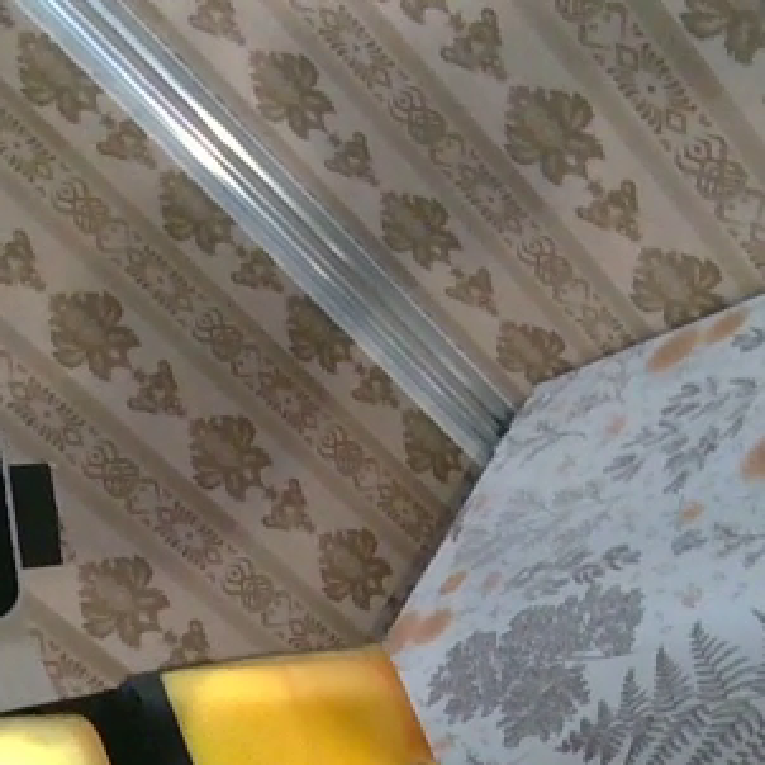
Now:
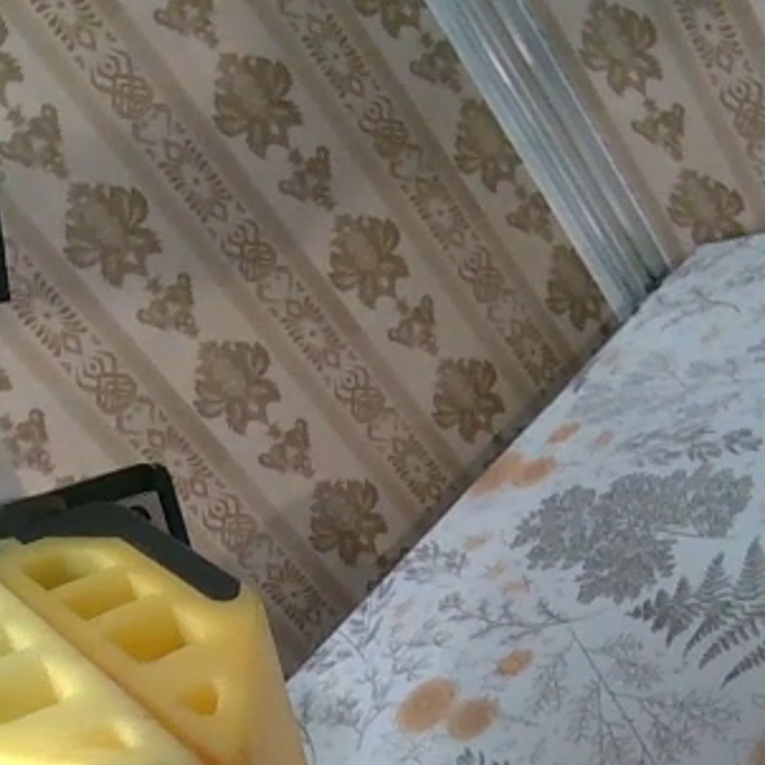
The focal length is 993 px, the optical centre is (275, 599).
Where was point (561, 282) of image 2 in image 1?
[417, 442]
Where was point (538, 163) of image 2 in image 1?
[369, 340]
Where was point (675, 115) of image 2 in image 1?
[481, 277]
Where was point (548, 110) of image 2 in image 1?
[367, 292]
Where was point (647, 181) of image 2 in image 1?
[472, 338]
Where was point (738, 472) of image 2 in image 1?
[626, 587]
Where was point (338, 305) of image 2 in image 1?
[208, 503]
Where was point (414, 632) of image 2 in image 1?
out of view
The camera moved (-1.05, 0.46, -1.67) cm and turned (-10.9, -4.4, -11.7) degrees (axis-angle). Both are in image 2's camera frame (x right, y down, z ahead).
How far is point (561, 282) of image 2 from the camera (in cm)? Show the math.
Same point in image 1: (417, 442)
Lens distortion: small
Corrected for the turn = (417, 442) rotated by (10.9, 4.4, 11.7) degrees = (555, 280)
Disparity in x = 555 - 561 = -6 px, too small to triangulate
Depth ≈ 81.0 cm
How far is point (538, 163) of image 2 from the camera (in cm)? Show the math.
Same point in image 1: (369, 340)
Lens distortion: small
Corrected for the turn = (369, 340) rotated by (10.9, 4.4, 11.7) degrees = (531, 157)
Disparity in x = 531 - 538 = -7 px, too small to triangulate
Depth ≈ 77.3 cm
